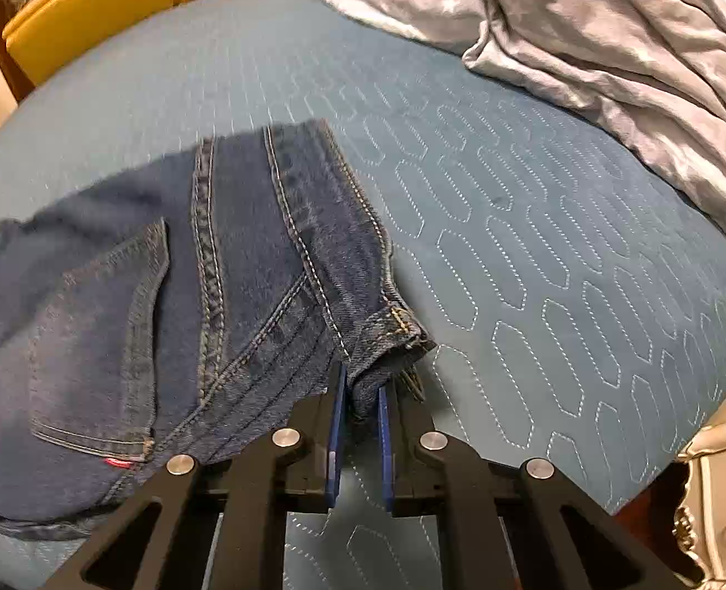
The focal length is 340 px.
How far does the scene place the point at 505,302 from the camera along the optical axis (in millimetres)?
177

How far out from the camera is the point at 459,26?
295mm

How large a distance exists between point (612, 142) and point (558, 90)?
0.078 m

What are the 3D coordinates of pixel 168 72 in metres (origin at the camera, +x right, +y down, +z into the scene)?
(-0.311, -0.351, 0.388)

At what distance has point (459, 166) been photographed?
23.1 cm

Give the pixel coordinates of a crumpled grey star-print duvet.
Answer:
(641, 34)

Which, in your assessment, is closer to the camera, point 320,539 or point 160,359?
point 320,539

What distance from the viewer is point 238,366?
142 mm

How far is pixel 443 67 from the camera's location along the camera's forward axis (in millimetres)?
322

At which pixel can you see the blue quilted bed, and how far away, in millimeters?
(558, 266), 187 millimeters

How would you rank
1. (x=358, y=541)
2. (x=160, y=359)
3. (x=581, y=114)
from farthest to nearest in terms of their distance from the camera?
(x=581, y=114)
(x=160, y=359)
(x=358, y=541)

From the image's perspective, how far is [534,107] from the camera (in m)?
0.279

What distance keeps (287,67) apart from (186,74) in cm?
17.4

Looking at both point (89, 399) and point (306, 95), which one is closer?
point (89, 399)

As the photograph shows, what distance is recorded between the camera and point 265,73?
1.094 feet

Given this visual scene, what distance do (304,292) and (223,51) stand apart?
499mm

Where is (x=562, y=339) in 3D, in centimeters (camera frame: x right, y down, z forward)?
(11.0, 2.5, 16.4)

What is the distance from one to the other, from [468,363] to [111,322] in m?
0.199

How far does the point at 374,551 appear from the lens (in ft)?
0.398
